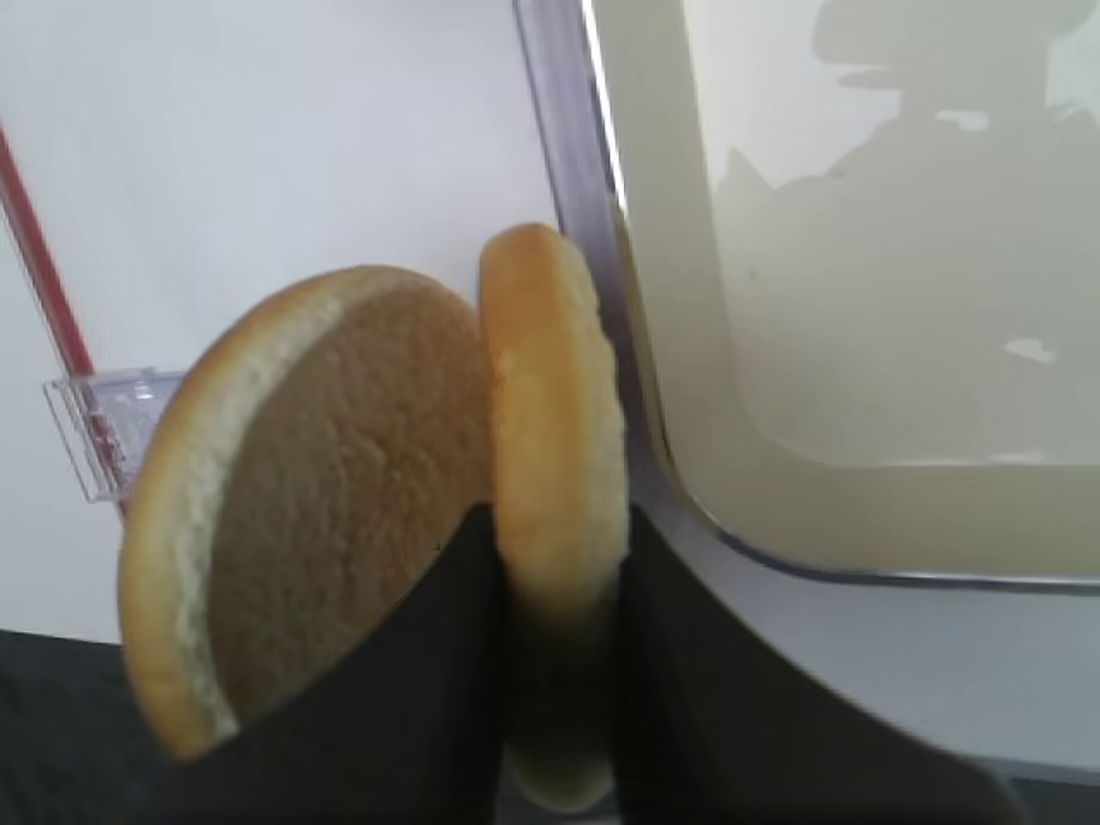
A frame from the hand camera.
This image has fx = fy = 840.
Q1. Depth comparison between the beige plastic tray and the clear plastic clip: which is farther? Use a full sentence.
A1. Between the beige plastic tray and the clear plastic clip, the object deeper in the scene is the clear plastic clip.

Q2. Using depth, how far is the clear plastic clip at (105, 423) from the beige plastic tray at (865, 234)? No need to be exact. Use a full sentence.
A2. The distance separating the clear plastic clip at (105, 423) and the beige plastic tray at (865, 234) is roughly 9 inches.

